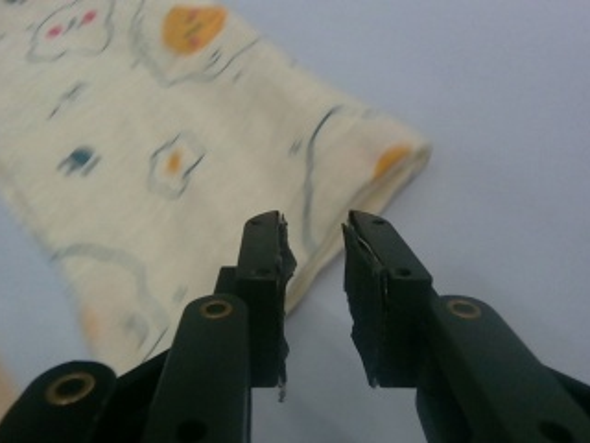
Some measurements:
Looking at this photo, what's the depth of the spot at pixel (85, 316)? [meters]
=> About 0.147 m.
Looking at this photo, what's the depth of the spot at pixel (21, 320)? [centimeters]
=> About 15.2 cm.
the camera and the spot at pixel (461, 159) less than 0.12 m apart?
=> No.
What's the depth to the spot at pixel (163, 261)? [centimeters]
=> About 15.7 cm.
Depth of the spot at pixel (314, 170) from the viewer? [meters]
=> About 0.165 m.
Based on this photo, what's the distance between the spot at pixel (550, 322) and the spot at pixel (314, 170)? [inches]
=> About 3.9 in.
